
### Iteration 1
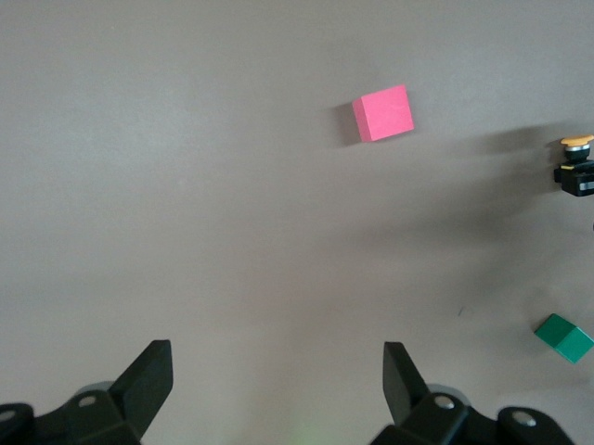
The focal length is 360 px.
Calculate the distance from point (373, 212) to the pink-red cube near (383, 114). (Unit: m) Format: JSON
{"value_m": 0.155}
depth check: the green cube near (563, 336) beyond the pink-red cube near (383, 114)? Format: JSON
{"value": true}
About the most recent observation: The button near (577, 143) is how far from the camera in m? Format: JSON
{"value_m": 0.524}

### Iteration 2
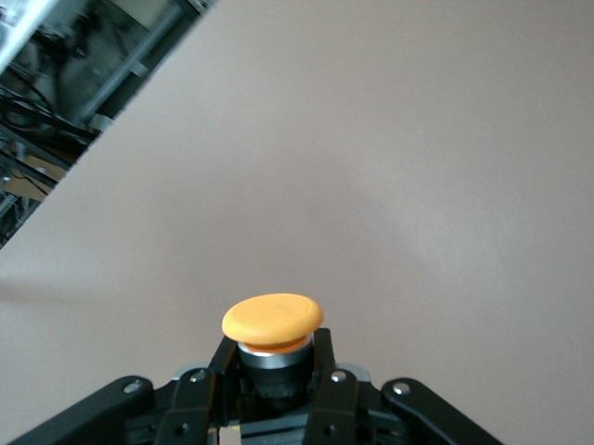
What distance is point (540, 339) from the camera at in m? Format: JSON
{"value_m": 0.264}
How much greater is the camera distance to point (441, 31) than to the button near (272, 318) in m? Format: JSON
{"value_m": 0.261}
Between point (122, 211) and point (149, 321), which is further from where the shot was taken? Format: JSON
{"value": "point (122, 211)"}
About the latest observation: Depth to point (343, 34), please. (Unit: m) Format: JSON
{"value_m": 0.461}
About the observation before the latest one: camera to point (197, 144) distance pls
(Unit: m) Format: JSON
{"value_m": 0.523}

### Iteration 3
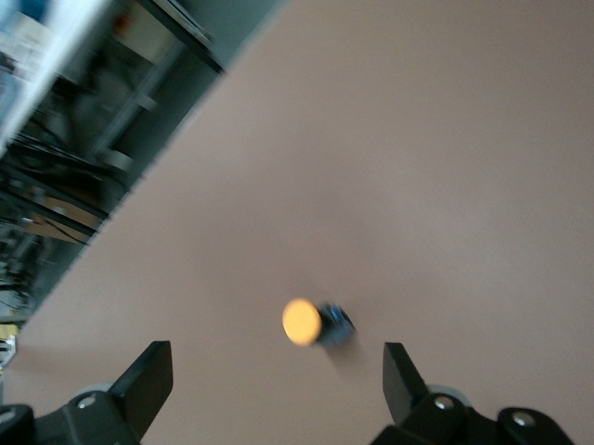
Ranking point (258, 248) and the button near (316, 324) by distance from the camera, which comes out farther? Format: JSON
{"value": "point (258, 248)"}
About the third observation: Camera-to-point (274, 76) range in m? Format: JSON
{"value_m": 0.575}
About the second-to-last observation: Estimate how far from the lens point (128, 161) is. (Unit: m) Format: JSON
{"value_m": 0.631}
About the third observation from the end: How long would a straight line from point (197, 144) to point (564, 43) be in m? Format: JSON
{"value_m": 0.554}
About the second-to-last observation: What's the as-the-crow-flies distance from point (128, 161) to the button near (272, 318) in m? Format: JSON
{"value_m": 0.600}
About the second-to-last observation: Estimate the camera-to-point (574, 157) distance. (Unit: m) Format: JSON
{"value_m": 0.289}
